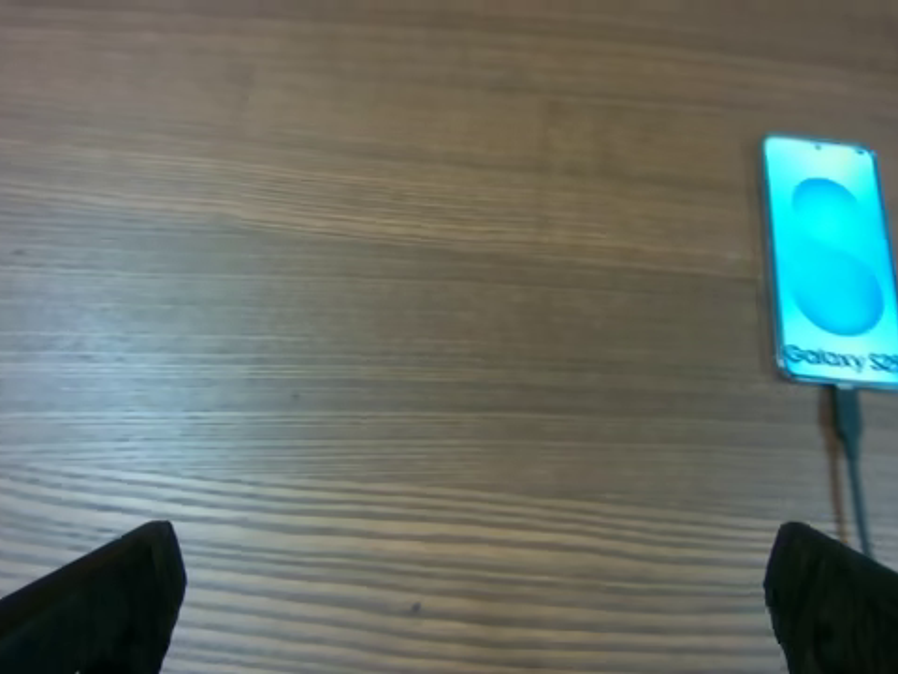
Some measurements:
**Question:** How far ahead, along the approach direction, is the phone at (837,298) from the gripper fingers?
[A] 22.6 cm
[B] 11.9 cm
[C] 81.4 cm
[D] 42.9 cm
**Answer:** [A] 22.6 cm

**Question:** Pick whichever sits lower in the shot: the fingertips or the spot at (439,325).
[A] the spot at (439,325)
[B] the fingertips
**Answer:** [B] the fingertips

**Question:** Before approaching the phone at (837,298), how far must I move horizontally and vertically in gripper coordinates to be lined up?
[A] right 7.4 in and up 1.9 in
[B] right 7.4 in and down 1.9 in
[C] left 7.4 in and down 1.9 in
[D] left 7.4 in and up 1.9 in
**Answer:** [B] right 7.4 in and down 1.9 in

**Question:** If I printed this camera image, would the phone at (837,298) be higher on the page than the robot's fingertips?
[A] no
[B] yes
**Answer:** [B] yes

